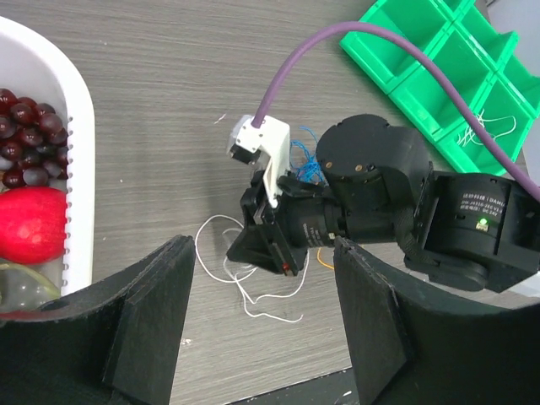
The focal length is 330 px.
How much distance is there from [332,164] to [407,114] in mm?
421

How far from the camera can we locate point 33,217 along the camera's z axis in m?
0.30

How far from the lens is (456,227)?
23.3 centimetres

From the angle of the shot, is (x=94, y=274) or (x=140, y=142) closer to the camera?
(x=94, y=274)

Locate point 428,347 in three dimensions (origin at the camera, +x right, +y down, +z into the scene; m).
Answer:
(0.031, 0.028, 0.064)

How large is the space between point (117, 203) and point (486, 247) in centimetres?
37.7

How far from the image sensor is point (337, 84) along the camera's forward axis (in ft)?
1.84

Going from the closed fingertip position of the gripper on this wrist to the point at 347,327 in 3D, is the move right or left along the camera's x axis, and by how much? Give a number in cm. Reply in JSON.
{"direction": "right", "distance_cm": 3.3}

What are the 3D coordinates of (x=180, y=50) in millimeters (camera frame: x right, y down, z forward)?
(-129, -219, 467)

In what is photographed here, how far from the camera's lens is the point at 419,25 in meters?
0.61

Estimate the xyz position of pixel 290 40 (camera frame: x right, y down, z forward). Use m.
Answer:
(0.033, -0.270, 0.543)

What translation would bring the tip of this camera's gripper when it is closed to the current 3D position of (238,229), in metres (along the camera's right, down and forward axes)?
(-0.041, 0.016, 0.299)

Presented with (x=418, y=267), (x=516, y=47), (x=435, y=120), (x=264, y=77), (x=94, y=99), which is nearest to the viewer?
(x=418, y=267)

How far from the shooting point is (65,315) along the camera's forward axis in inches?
2.48

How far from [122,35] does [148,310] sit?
462mm

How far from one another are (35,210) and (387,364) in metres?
0.33

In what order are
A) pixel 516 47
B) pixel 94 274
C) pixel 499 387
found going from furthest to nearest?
pixel 516 47, pixel 94 274, pixel 499 387

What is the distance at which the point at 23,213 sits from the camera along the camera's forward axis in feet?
0.98

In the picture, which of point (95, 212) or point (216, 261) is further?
point (216, 261)

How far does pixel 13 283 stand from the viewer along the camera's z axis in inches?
12.19

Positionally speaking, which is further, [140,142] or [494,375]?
[140,142]

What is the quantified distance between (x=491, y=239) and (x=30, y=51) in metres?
0.38

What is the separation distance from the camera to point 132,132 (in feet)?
1.38

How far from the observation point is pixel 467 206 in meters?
0.24

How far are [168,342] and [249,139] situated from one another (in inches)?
7.43

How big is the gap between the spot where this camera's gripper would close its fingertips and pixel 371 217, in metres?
0.14

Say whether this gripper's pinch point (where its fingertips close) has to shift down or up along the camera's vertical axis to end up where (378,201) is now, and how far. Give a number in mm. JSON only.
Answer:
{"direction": "up", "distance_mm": 20}
